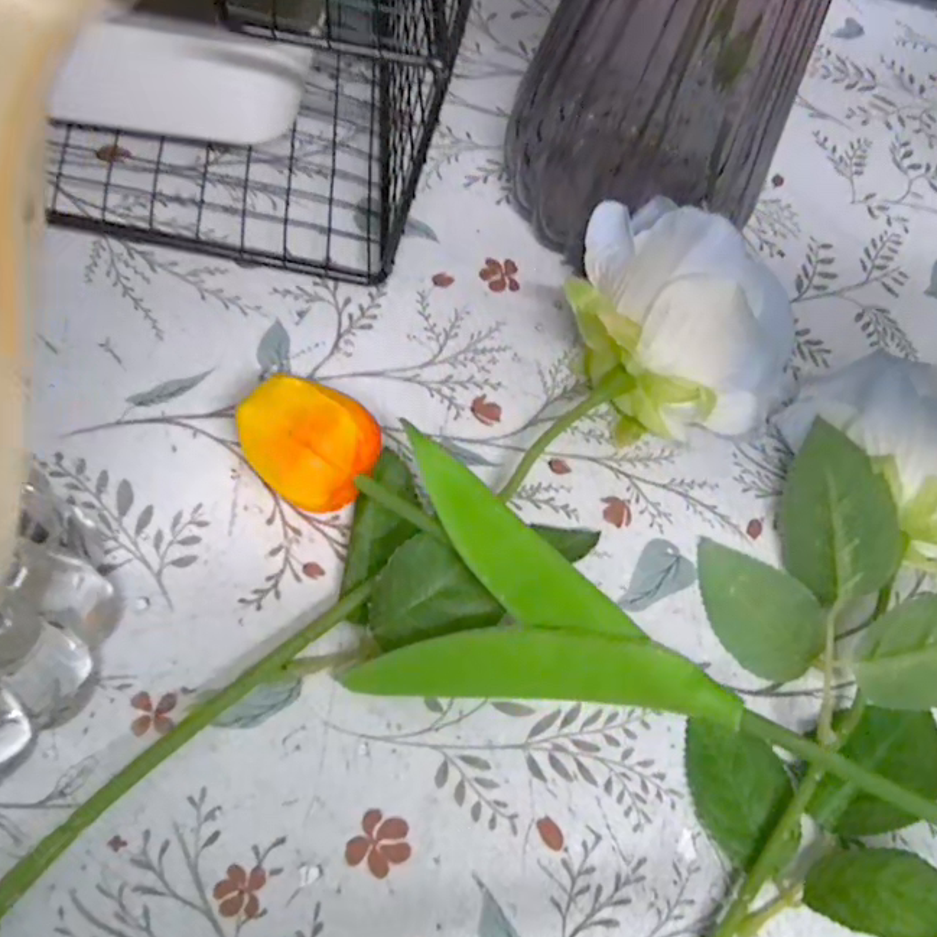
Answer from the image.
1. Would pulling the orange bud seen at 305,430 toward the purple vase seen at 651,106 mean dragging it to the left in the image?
No.
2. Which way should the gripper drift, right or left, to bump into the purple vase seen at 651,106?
Right.
